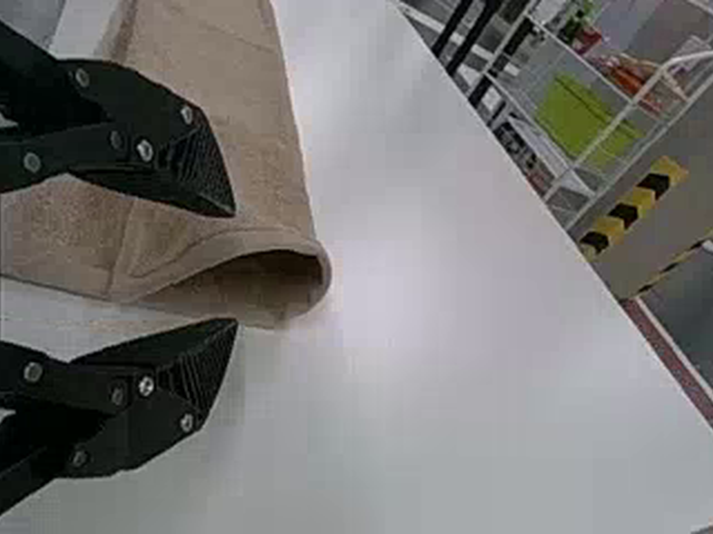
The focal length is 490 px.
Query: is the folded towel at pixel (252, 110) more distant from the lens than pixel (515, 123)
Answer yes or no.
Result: no
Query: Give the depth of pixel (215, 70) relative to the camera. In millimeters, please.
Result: approximately 451 millimeters
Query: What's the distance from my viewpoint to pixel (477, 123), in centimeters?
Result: approximately 80.5 centimeters
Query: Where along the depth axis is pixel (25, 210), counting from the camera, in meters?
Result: approximately 0.263 meters
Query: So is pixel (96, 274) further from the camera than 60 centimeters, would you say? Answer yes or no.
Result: no
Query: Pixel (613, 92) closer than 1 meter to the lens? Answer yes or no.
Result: no
